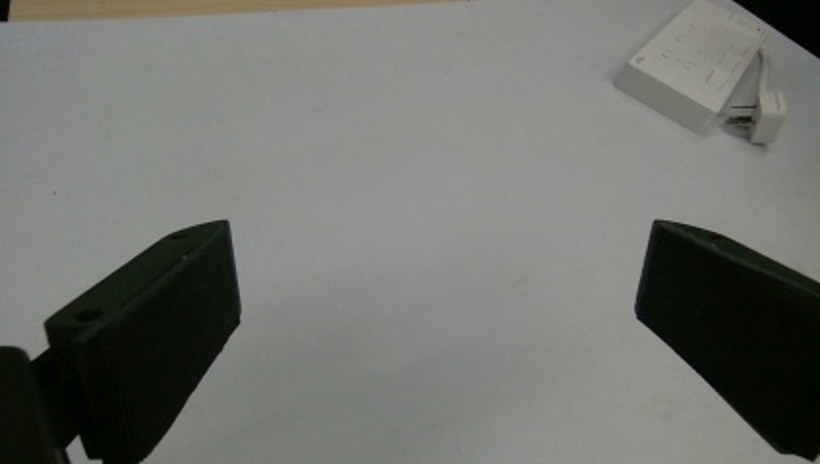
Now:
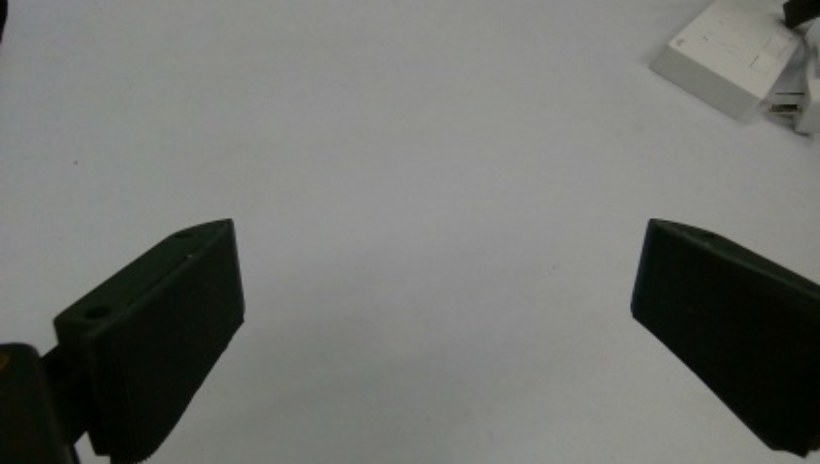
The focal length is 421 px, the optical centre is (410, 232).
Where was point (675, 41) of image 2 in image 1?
[635, 59]
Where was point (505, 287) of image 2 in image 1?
[474, 300]
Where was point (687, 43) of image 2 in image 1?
[646, 61]
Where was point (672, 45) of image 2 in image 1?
[632, 63]
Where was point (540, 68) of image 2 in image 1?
[508, 88]
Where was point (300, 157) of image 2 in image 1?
[275, 181]
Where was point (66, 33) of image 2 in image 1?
[45, 67]
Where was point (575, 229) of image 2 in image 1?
[541, 242]
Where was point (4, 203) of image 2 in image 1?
out of view
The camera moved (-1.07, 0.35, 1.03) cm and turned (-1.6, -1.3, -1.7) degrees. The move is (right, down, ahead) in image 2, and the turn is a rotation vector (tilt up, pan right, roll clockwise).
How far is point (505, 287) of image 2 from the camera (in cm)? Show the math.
Same point in image 1: (474, 300)
Lens distortion: small
Without the rotation = (474, 300) rotated by (1.6, 1.3, 1.7) degrees = (482, 290)
Shift in x = 482 − 505 = -23 px
Pixels from centre = 482 − 410 = 72 px
Depth = (focal length × move right − pixels from centre × move ahead) / shift = (421 × (-1.07) − 72 × 1.03) / (-23) = (-450.47 − 74.16) / (-23) = -524.63 / (-23) = 22.8 cm
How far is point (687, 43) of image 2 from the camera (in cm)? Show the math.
Same point in image 1: (646, 61)
Lens distortion: small
Without the rotation = (646, 61) rotated by (1.6, 1.3, 1.7) degrees = (667, 52)
Shift in x = 667 − 687 = -20 px
Pixels from centre = 667 − 410 = 257 px
Depth = (focal length × move right − pixels from centre × move ahead) / shift = (421 × (-1.07) − 257 × 1.03) / (-20) = (-450.47 − 264.71) / (-20) = -715.18 / (-20) = 35.8 cm
